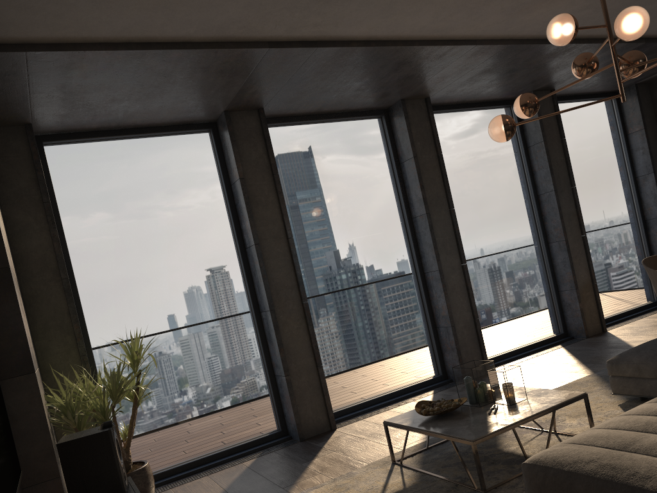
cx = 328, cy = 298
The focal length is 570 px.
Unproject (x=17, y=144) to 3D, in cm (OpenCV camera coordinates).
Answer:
(-235, -116, 427)

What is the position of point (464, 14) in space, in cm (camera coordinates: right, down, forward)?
(101, -212, 423)

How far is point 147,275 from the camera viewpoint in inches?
192

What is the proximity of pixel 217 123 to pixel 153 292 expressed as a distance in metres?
1.65

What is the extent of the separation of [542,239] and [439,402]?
152 inches

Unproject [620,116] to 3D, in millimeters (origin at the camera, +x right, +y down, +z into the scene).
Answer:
(3998, -2488, 7752)

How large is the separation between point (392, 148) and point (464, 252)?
1433 millimetres

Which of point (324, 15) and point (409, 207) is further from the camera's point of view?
point (409, 207)

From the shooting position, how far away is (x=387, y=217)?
19.7 feet

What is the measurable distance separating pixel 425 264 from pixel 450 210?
0.64 metres

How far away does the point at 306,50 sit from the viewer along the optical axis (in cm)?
411

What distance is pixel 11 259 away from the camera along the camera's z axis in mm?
3637

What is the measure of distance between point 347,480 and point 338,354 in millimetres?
1973

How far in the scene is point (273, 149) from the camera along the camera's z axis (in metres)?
5.49

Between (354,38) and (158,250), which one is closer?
(354,38)

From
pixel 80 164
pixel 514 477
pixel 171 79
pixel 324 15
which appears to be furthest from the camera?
pixel 80 164

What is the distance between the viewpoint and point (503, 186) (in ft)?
22.2

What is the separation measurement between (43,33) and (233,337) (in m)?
2.81

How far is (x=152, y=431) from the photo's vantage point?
4795 mm

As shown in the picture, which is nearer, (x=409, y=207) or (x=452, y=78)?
(x=452, y=78)

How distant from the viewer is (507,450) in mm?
3636

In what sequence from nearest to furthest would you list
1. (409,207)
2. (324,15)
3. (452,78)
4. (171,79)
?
(324,15), (171,79), (452,78), (409,207)

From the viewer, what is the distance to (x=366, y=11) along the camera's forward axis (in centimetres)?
383
